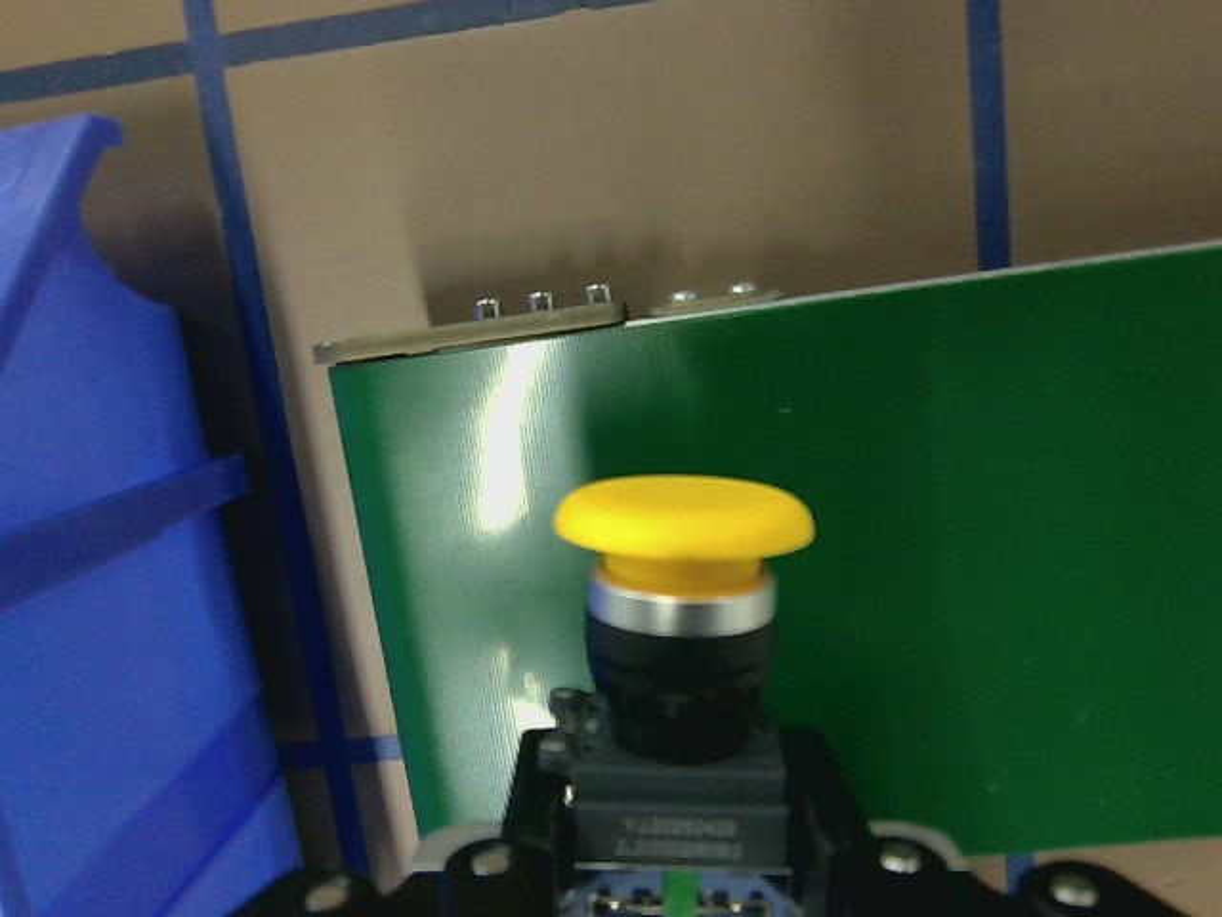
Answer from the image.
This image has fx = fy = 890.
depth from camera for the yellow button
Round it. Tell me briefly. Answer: From the viewpoint of this photo, the yellow button is 14 centimeters away.
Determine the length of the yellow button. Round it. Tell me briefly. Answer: The estimated length of the yellow button is 4 centimeters.
